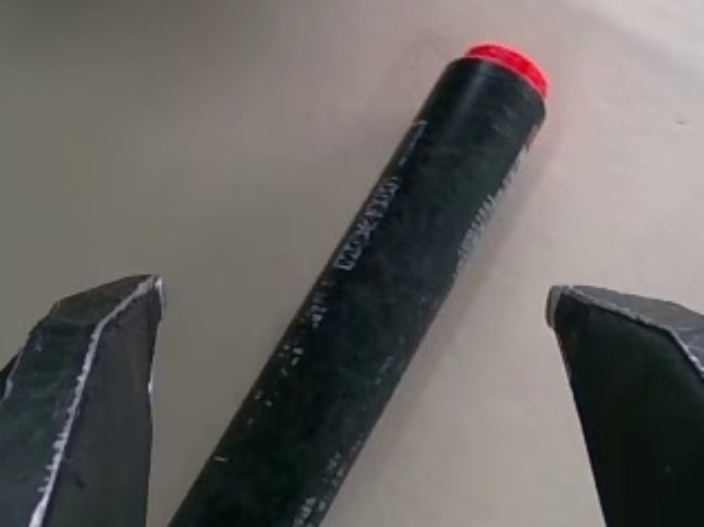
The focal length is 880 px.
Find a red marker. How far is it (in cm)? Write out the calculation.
Position in the image: (359, 344)
Edge pixels: (285, 333), (391, 393)
Span in pixels = √((391 - 285)² + (393 - 333)²) = 122 px
True span ≈ 1.8 cm
Distance = focal length · true span / span in pixels = 880 · 1.8 / 122 = 13.0 cm
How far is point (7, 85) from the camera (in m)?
0.154
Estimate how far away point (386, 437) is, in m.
0.132
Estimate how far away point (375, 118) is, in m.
0.150
